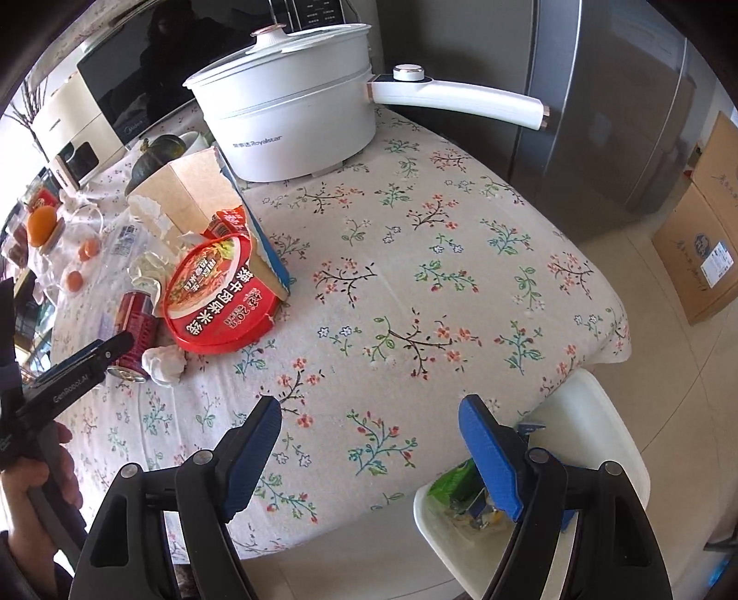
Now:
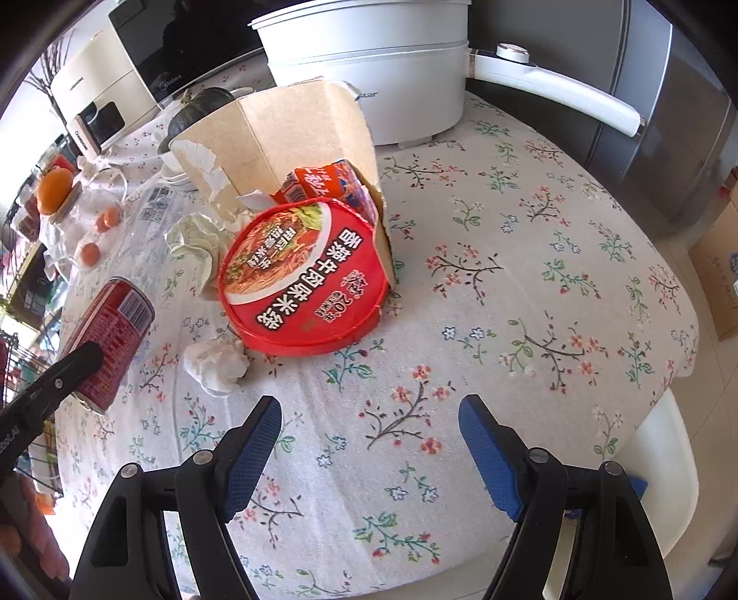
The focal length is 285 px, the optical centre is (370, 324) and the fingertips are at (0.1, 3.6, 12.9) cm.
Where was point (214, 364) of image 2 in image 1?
[159, 362]
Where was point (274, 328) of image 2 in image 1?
[196, 334]
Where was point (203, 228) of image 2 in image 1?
[153, 263]
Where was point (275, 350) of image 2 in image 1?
[199, 350]
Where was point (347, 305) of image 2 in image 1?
[245, 315]
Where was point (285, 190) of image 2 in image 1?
[212, 228]
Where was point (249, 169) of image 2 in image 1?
[186, 213]
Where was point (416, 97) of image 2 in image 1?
[317, 133]
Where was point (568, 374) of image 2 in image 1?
[431, 362]
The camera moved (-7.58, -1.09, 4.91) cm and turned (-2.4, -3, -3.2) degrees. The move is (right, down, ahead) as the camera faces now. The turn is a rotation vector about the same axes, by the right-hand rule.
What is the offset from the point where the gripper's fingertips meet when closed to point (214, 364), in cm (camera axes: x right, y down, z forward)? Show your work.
In image 1: (159, 362)
Lens distortion: too large to triangulate
Estimated depth ≈ 15.4 cm
Right of the camera ≈ -9.6 cm
Down from the camera ≈ 2.4 cm
From the fingertips = (right, down, depth) - fingertips = (-9.6, 2.4, 15.4) - (0.1, 3.6, 12.9) = (-9.7, -1.2, 2.5) cm
Would closing now pinch that exact spot? no
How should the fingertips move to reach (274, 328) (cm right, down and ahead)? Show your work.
In image 1: (196, 334)
Lens distortion: too large to triangulate
Estimated depth ≈ 15.9 cm
Right of the camera ≈ -5.6 cm
Down from the camera ≈ 0.2 cm
From the fingertips = (right, down, depth) - fingertips = (-5.6, 0.2, 15.9) - (0.1, 3.6, 12.9) = (-5.7, -3.4, 3.0) cm
Would closing now pinch that exact spot? no
